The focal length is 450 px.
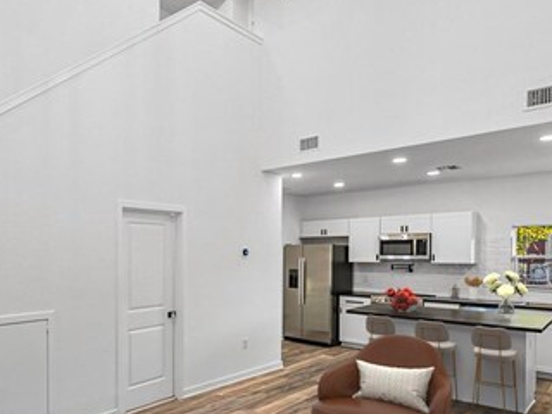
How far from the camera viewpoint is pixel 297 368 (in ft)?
20.4

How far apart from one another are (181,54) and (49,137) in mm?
2062

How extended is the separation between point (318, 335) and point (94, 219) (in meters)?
4.96

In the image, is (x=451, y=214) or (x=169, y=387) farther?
(x=451, y=214)

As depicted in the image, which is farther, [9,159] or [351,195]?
[351,195]

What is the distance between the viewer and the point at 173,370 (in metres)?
4.66

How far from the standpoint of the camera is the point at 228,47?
231 inches

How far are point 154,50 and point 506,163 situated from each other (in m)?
4.40

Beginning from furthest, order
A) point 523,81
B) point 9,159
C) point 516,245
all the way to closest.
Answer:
point 516,245 → point 523,81 → point 9,159

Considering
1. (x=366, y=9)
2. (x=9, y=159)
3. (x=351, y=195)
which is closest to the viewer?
(x=9, y=159)

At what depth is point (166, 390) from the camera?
180 inches

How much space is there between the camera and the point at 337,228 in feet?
27.4

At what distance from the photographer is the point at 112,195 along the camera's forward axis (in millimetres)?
4131

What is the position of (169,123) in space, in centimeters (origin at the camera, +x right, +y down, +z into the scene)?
(-119, -88, 489)

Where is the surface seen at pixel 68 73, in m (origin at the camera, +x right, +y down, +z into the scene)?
(-1.85, -1.17, 3.82)

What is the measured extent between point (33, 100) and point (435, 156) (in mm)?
4413

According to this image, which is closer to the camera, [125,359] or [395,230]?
[125,359]

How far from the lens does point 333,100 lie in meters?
5.76

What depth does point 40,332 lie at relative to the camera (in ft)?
11.0

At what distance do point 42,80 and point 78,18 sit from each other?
2.74 feet

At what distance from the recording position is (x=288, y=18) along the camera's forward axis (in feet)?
20.4

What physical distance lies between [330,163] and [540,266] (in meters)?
3.34

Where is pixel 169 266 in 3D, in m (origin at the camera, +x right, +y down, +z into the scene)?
(-1.19, 0.66, 4.79)
